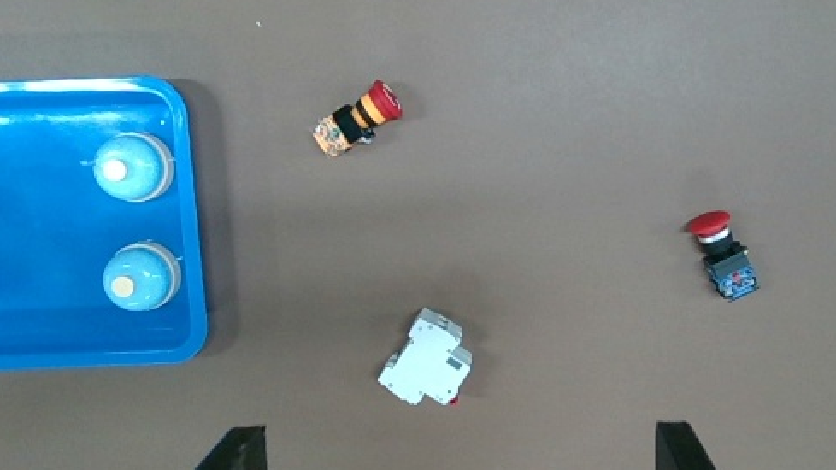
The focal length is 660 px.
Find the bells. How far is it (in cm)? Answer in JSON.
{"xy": [130, 170], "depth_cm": 57.7}
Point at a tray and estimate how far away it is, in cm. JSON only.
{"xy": [57, 346], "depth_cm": 62.3}
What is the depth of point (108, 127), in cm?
61.3
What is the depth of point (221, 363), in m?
0.643
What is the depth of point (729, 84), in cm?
60.7
